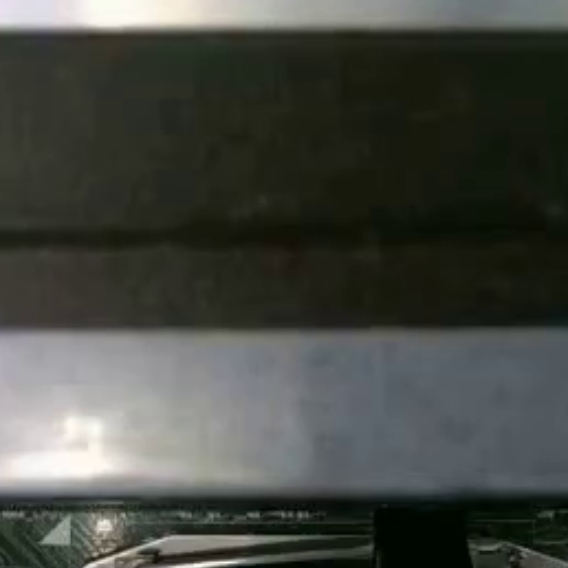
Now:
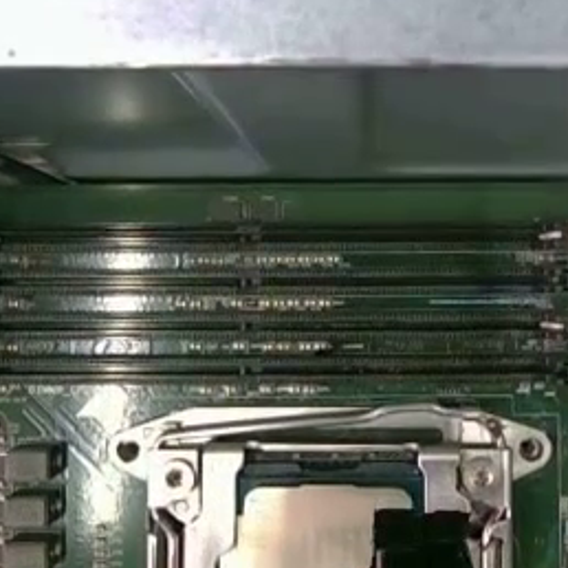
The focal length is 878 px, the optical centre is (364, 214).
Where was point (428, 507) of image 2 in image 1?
out of view
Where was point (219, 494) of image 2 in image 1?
out of view
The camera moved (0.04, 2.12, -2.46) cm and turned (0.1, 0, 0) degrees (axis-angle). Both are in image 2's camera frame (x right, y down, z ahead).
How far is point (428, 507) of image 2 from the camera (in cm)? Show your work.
In image 1: out of view, so can't triangulate
Depth by eye ≈ 19.5 cm
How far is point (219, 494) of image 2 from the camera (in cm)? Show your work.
In image 1: out of view, so can't triangulate
Depth by eye ≈ 19.7 cm
